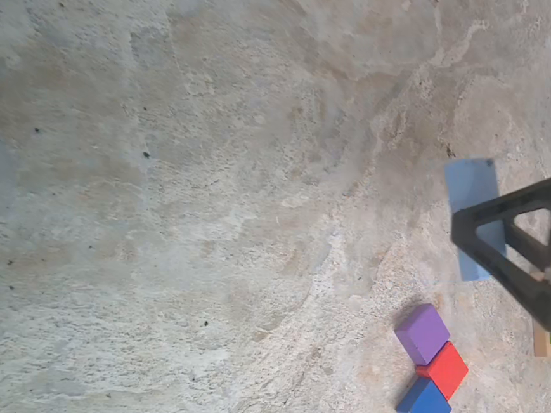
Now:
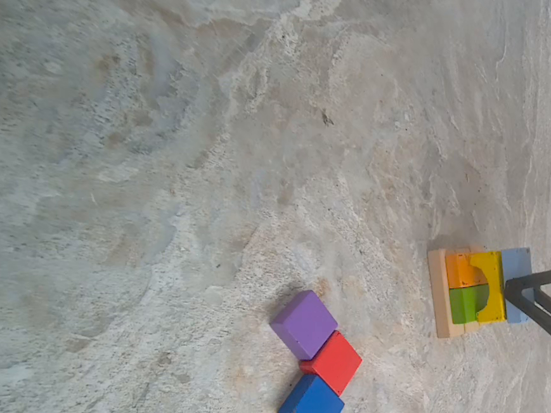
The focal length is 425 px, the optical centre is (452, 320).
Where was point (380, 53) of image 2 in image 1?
[497, 92]
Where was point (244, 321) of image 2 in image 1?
[375, 327]
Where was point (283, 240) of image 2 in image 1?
[409, 258]
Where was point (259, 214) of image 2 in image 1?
[392, 235]
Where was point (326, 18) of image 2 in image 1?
[455, 65]
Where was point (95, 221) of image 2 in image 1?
[278, 238]
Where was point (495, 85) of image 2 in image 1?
out of view
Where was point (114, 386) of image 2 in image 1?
[280, 372]
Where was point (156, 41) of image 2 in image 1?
[328, 94]
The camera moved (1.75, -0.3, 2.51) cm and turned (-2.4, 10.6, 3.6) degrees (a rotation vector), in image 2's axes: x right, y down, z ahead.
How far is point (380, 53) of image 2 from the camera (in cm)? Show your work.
In image 1: (497, 92)
Lens distortion: small, but non-square pixels can throw off triangulation
Estimated depth ≈ 35.4 cm
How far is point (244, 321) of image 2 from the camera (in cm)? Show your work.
In image 1: (375, 327)
Lens distortion: small
Without the rotation = (375, 327) rotated by (2.4, -10.6, -3.6) degrees = (290, 317)
Disparity in x = 290 - 244 = 46 px
Pixels from centre = 290 - 452 = -162 px
Depth = (focal length · move right - pixels from centre · move ahead) / disparity = (425 · 1.75 - (-162) · 2.51) / 46 = (743.75 - (-406.62)) / 46 = 1150.37 / 46 = 25.0 cm
